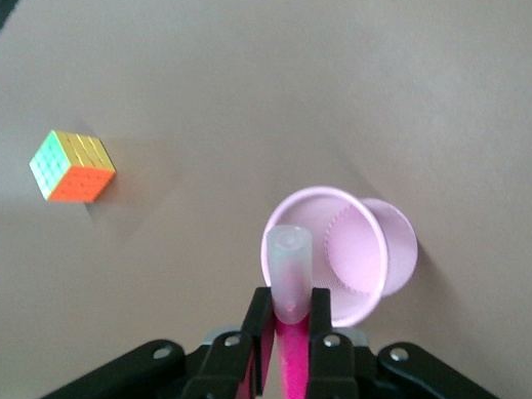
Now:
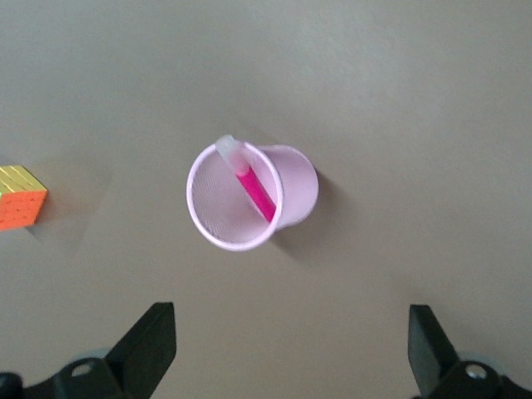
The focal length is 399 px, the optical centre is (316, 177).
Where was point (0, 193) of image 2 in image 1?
[70, 163]
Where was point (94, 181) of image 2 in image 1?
[164, 176]
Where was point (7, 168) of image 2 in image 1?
[85, 139]
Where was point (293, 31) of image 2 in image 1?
[433, 71]
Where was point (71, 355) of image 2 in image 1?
[89, 349]
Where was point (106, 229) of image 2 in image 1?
[161, 230]
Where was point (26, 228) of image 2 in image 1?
[84, 204]
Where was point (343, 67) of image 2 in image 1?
[487, 128]
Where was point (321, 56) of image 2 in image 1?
[460, 109]
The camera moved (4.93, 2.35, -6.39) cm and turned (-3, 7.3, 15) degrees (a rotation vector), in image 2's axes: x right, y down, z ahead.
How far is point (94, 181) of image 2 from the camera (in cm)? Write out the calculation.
In image 1: (164, 176)
Lens distortion: small
Without the rotation = (164, 176) rotated by (3, -7.3, -15) degrees = (106, 203)
Parallax in y = 203 − 181 = 22 px
Pixels from centre = 203 − 177 = 26 px
Depth = (focal length × move down − pixels from centre × move ahead) ÷ parallax = (399 × 2.35 − 26 × (-6.39)) ÷ 22 = (937.65 − (-166.14)) ÷ 22 = 1103.79 ÷ 22 = 50.2 cm
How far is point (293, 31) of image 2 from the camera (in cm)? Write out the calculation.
In image 1: (433, 71)
Lens distortion: small
Without the rotation = (433, 71) rotated by (3, -7.3, -15) degrees = (348, 31)
Parallax in x = 348 − 293 = 55 px
Pixels from centre = 348 − 316 = 32 px
Depth = (focal length × move right − pixels from centre × move ahead) ÷ parallax = (399 × 4.93 − 32 × (-6.39)) ÷ 55 = (1967.07 − (-204.48)) ÷ 55 = 2171.55 ÷ 55 = 39.5 cm
